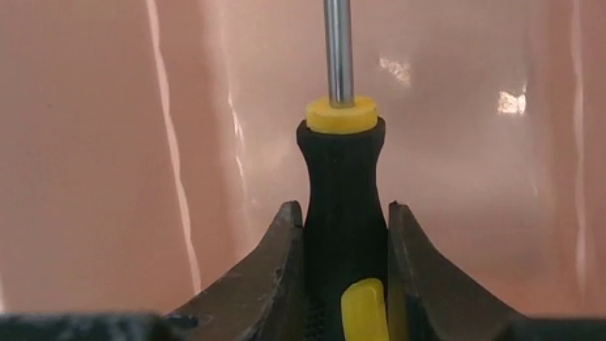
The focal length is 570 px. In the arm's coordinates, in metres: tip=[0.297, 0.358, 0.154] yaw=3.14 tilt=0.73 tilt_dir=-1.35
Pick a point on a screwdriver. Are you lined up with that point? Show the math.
Screwdriver: pixel (340, 158)
Spot straight below the gripper: (351, 217)
Gap right in the picture ≈ 0.003 m
Gap up in the picture ≈ 0.020 m
Picture right, in the arm's axes = (cos(yaw), sin(yaw)) = (cos(3.14), sin(3.14)) = (-1.000, 0.002)
Picture up, in the arm's axes = (-sin(yaw), cos(yaw)) = (-0.002, -1.000)
Move = gap right * picture right + gap up * picture up = 0.003 * (-1.000, 0.002) + 0.020 * (-0.002, -1.000) = (-0.003, -0.020) m
New position = tip + move = (0.297, 0.358) + (-0.003, -0.020) = (0.294, 0.338) m
Length of the move = sqrt((-0.003)^2 + (-0.020)^2) = 0.02022 m
Lined up (within 0.02 m)? 0.02022 >= 0.02, so no
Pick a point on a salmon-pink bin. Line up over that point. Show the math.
Salmon-pink bin: pixel (63, 67)
Spot straight below the gripper: (351, 217)
Gap right in the picture ≈ -0.115 m
Gap up in the picture ≈ 0.039 m
Picture right, in the arm's axes = (cos(yaw), sin(yaw)) = (cos(3.14), sin(3.14)) = (-1.000, 0.002)
Picture up, in the arm's axes = (-sin(yaw), cos(yaw)) = (-0.002, -1.000)
Move = gap right * picture right + gap up * picture up = -0.115 * (-1.000, 0.002) + 0.039 * (-0.002, -1.000) = (0.115, -0.039) m
New position = tip + move = (0.297, 0.358) + (0.115, -0.039) = (0.412, 0.319) m
Length of the move = sqrt(0.115^2 + (-0.039)^2) = 0.121 m
Lined up before the move (within 0.02 m)? 0.121 >= 0.02, so no
